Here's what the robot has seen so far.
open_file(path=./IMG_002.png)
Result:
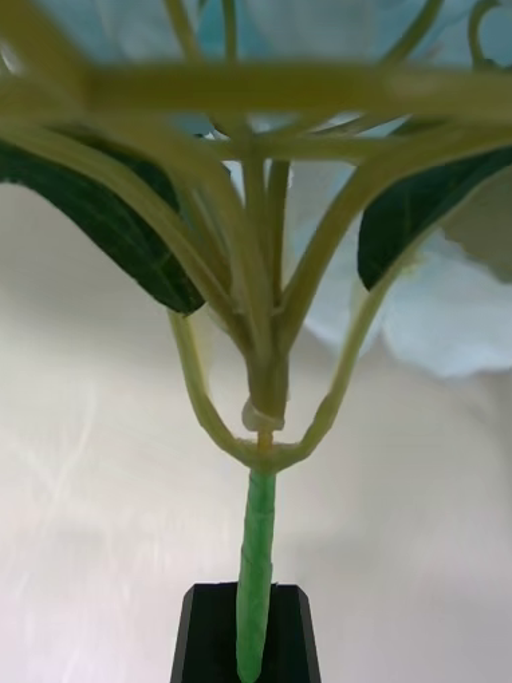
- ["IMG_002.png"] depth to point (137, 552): 0.16 metres
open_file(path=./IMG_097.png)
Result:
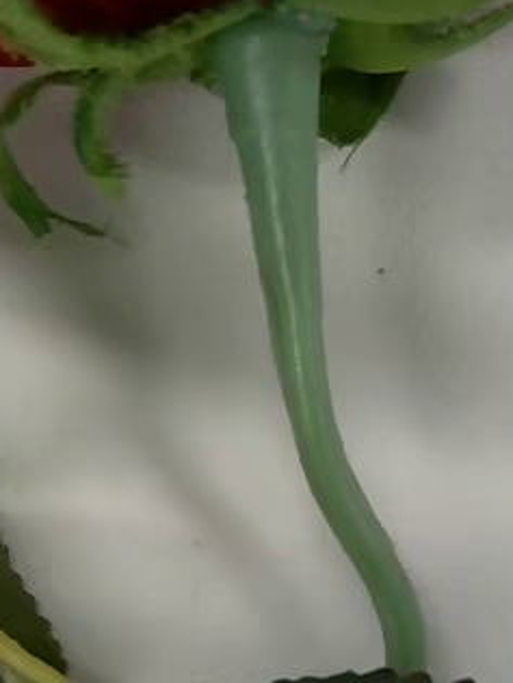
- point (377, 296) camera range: 0.10 metres
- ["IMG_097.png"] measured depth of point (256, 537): 0.10 metres
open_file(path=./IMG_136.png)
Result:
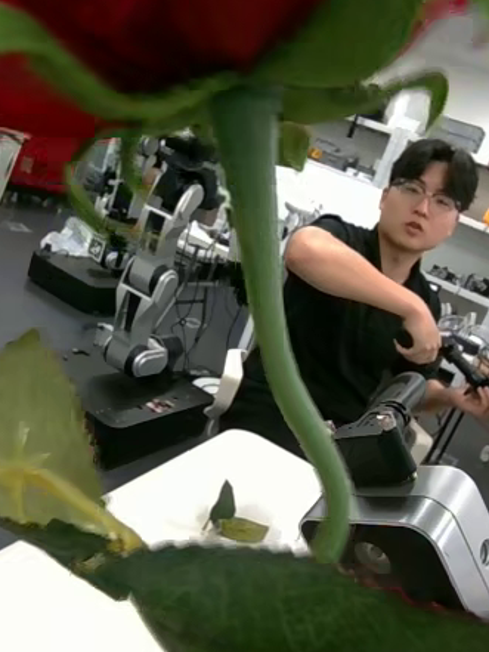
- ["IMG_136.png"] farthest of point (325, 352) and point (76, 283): point (76, 283)
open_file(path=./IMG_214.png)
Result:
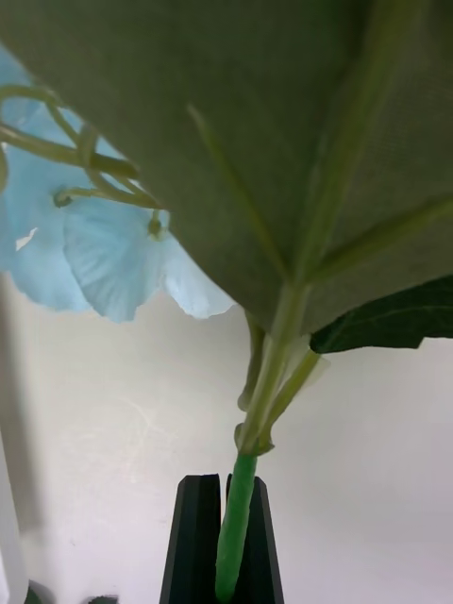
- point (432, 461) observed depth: 0.29 metres
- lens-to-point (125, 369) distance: 0.27 metres
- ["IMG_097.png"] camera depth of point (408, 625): 0.10 metres
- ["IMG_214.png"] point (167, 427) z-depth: 0.28 metres
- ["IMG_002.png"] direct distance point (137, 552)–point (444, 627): 0.10 metres
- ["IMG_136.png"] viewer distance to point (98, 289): 3.81 metres
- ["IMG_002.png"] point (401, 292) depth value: 0.14 metres
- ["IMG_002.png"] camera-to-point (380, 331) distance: 0.14 metres
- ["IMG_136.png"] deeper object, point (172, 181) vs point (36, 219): point (36, 219)
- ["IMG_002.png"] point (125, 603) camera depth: 0.17 metres
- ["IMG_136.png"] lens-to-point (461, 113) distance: 5.37 metres
